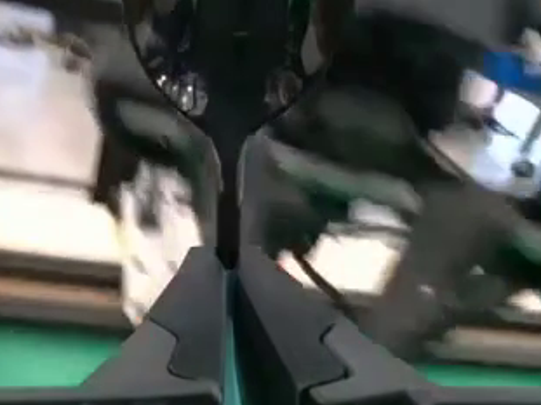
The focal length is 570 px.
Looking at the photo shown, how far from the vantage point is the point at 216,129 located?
9.6 cm

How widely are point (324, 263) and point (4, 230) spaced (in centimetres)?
27.8

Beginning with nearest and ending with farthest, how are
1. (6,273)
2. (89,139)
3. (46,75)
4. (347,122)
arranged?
(347,122) → (6,273) → (89,139) → (46,75)

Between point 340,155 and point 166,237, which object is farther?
point 166,237

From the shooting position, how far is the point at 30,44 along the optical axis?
330.8cm

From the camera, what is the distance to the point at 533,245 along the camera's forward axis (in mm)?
193

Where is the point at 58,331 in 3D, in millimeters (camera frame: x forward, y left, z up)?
(379, 148, -90)

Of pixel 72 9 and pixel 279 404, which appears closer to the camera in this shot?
pixel 279 404

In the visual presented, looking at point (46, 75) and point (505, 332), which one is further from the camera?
point (46, 75)

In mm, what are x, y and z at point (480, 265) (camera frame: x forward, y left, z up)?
(200, -68, -20)

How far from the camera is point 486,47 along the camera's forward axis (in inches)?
6.31

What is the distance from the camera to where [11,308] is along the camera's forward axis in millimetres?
369

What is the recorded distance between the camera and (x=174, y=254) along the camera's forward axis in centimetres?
46.8

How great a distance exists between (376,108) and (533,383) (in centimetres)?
38.7

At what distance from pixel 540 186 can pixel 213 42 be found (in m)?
0.129

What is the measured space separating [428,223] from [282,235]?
195 millimetres

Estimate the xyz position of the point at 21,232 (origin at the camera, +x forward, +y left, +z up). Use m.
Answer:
(0.443, 0.206, -0.025)

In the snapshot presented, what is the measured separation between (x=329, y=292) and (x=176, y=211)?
0.157 meters

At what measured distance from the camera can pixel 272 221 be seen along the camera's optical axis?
371mm

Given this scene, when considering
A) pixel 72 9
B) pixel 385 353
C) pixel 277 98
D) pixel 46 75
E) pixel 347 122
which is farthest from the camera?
pixel 46 75

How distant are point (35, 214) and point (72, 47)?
3293mm

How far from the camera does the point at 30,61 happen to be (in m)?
3.065

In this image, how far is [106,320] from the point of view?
38.6cm
